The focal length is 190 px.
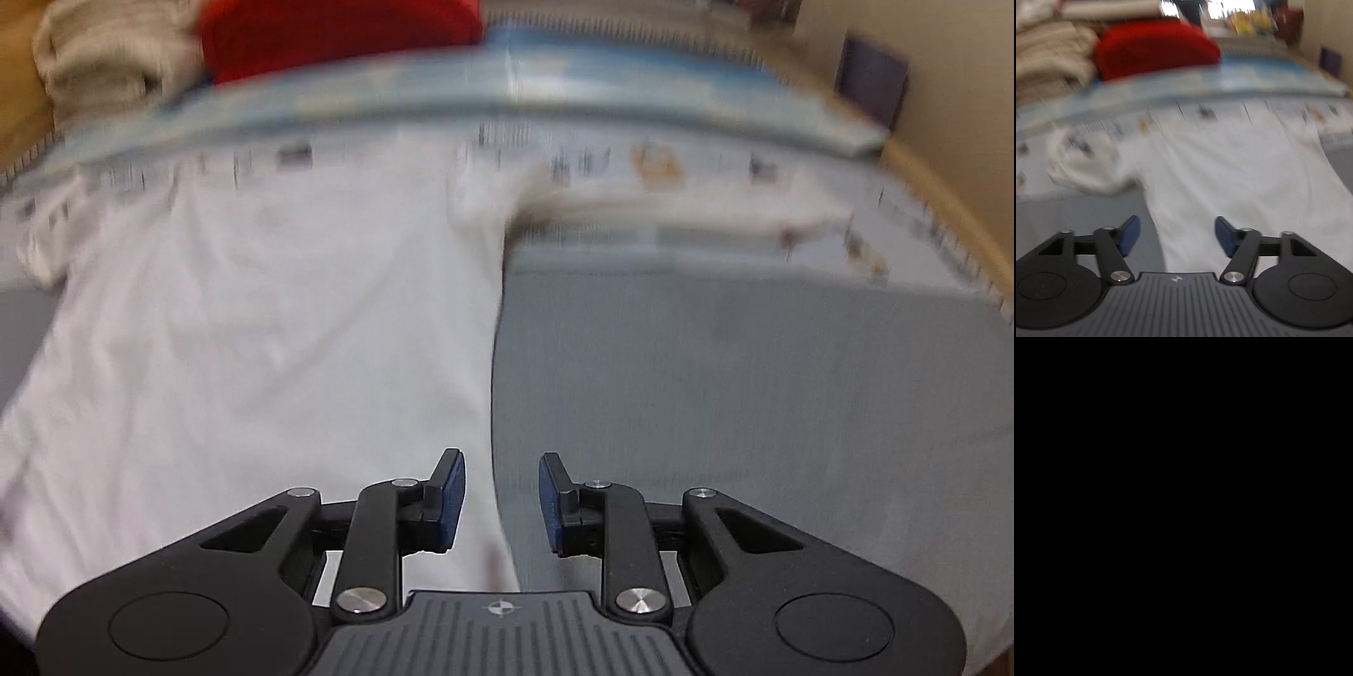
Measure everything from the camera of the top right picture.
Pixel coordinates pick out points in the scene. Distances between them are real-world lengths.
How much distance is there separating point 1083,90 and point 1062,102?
112 mm

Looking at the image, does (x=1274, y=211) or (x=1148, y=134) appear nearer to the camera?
(x=1274, y=211)

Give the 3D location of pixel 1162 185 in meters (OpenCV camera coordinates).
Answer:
(-0.043, 0.032, 0.366)

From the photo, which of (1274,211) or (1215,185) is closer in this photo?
(1274,211)

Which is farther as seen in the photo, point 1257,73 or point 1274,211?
point 1257,73

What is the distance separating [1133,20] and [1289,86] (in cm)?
79.9

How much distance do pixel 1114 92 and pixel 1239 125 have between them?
52.0cm

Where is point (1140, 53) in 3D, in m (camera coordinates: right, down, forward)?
(-0.187, -0.504, 0.720)

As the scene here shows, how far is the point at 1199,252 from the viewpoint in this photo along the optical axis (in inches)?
10.71

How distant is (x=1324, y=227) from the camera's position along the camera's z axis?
28.3cm

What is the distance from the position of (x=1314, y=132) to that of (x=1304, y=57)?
4.452ft

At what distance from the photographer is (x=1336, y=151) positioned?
444 millimetres

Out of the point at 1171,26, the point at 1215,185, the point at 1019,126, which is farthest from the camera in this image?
the point at 1171,26

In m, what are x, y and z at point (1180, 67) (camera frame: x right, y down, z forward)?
(-0.016, -0.474, 0.825)

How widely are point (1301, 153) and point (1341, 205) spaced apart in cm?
17.0

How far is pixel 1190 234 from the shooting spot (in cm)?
29.3

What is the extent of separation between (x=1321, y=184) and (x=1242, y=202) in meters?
0.208

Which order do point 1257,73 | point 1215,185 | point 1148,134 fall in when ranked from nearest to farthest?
1. point 1215,185
2. point 1148,134
3. point 1257,73

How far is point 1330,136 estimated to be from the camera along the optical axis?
496 mm

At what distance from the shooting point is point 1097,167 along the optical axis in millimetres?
388

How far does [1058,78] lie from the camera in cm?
67.6

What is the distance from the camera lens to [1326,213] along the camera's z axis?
304 mm

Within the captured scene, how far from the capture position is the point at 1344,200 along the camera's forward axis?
0.318m
